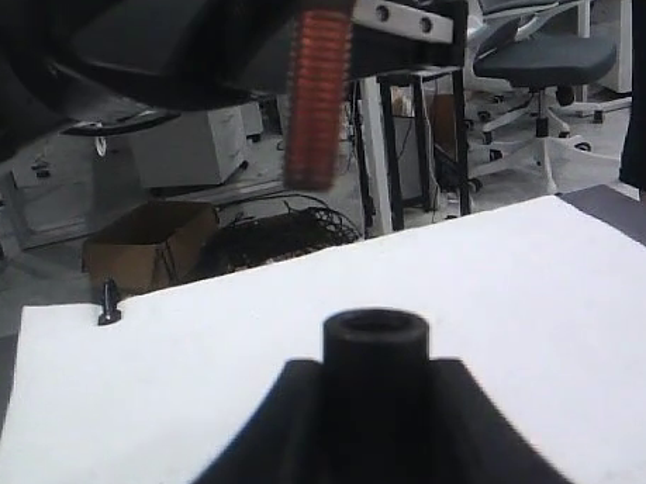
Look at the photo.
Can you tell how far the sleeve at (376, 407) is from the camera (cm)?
10.7

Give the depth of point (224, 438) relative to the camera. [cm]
51.1

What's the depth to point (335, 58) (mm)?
104

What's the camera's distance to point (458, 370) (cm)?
11.3

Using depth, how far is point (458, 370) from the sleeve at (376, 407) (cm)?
1.6

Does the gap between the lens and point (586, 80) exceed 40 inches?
Yes

